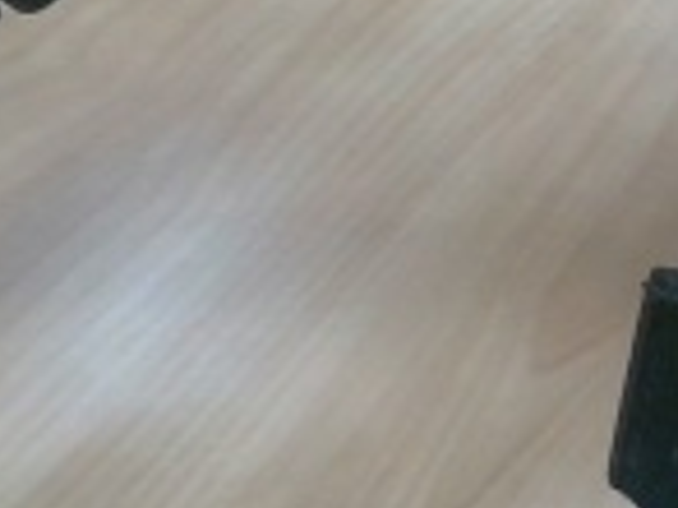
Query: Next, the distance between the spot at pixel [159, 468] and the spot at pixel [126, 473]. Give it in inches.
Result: 0.3 inches
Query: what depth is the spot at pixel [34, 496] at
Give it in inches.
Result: 9.2 inches
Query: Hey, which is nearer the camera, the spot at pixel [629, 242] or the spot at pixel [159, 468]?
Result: the spot at pixel [159, 468]
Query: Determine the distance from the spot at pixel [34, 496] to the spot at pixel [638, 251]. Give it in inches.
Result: 7.5 inches
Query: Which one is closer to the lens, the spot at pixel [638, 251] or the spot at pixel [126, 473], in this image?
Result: the spot at pixel [126, 473]
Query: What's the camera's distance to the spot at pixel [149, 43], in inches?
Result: 13.5 inches
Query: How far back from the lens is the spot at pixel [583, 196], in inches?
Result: 12.9 inches
